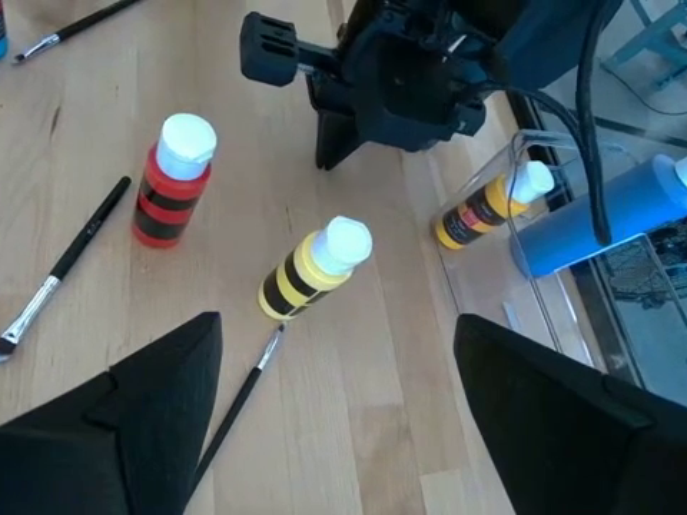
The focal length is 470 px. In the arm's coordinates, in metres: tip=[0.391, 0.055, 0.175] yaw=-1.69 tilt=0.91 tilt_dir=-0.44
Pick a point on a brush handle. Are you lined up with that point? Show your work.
Brush handle: pixel (231, 415)
Spot straight below the gripper: (190, 428)
Offset right in the image: about 0.022 m
Offset up in the image: about 0.008 m
Image right, in the arm's axes = (cos(yaw), sin(yaw)) = (cos(-1.69), sin(-1.69)) = (-0.119, -0.993)
Image up, in the arm's axes = (-sin(yaw), cos(yaw)) = (0.993, -0.119)
Move = offset right * image right + offset up * image up = 0.022 * (-0.119, -0.993) + 0.008 * (0.993, -0.119) = (0.005, -0.023) m
New position = tip + move = (0.391, 0.055) + (0.005, -0.023) = (0.396, 0.032) m
Length of the move = sqrt(0.005^2 + (-0.023)^2) = 0.024 m
Lined up (within 0.02 m)? 0.024 >= 0.02, so no
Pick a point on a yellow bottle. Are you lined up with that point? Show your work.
Yellow bottle: pixel (490, 208)
Spot straight below the gripper: (190, 428)
Offset right in the image: about 0.202 m
Offset up in the image: about 0.165 m
Image right, in the arm's axes = (cos(yaw), sin(yaw)) = (cos(-1.69), sin(-1.69)) = (-0.119, -0.993)
Image up, in the arm's axes = (-sin(yaw), cos(yaw)) = (0.993, -0.119)
Move = offset right * image right + offset up * image up = 0.202 * (-0.119, -0.993) + 0.165 * (0.993, -0.119) = (0.140, -0.220) m
New position = tip + move = (0.391, 0.055) + (0.140, -0.220) = (0.531, -0.165) m
Length of the move = sqrt(0.140^2 + (-0.220)^2) = 0.261 m
Lined up (within 0.02 m)? 0.261 >= 0.02, so no
